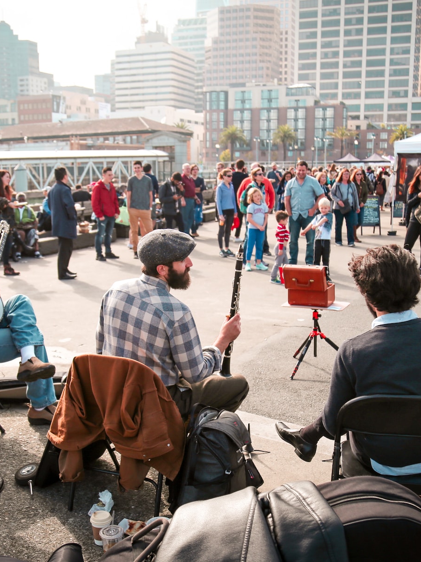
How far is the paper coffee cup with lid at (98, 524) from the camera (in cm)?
285.4
